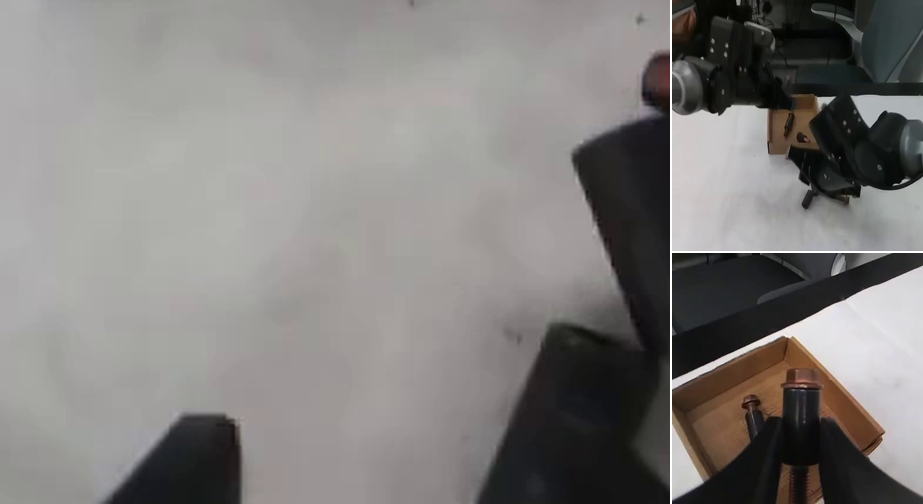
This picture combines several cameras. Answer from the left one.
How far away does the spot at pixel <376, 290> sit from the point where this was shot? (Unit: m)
0.194
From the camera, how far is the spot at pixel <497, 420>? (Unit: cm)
18.3
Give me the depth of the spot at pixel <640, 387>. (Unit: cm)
16.2
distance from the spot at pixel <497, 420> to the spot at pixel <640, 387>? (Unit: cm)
2.8
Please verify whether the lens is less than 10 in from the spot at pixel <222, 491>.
Yes
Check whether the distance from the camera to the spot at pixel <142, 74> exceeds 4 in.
Yes
